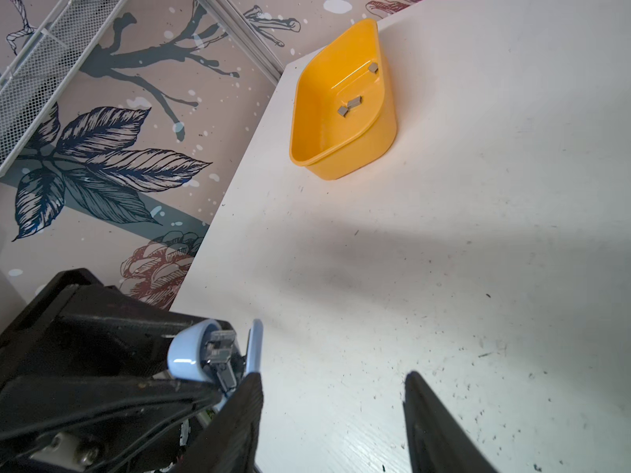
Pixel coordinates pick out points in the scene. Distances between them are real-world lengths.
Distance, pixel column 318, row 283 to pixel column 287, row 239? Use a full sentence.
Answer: The segment joining pixel column 318, row 283 and pixel column 287, row 239 has a length of 11 cm.
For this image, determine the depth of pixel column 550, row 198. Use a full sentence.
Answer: Pixel column 550, row 198 lies at roughly 22 cm from the camera.
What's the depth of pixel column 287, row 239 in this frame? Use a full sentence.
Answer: The distance from the camera to pixel column 287, row 239 is 44 cm.
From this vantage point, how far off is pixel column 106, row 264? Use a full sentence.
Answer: Pixel column 106, row 264 appears at a camera distance of 60 cm.
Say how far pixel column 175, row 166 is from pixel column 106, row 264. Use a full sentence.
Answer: Pixel column 175, row 166 and pixel column 106, row 264 sit about 25 cm from each other.
